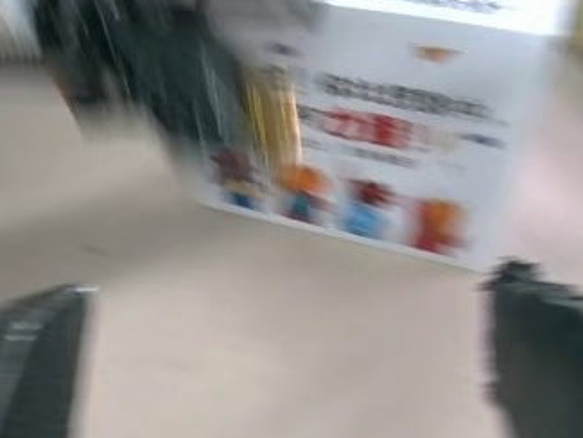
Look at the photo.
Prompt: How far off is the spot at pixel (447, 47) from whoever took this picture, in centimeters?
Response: 29.0

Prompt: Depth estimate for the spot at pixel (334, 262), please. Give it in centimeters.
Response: 37.6

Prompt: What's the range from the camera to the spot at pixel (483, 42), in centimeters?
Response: 28.4

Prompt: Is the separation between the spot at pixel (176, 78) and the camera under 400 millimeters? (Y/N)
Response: Y.

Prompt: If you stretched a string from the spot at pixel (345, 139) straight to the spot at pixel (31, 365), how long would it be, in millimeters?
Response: 273

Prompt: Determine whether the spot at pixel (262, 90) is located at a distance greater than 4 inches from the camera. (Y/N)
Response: Y.

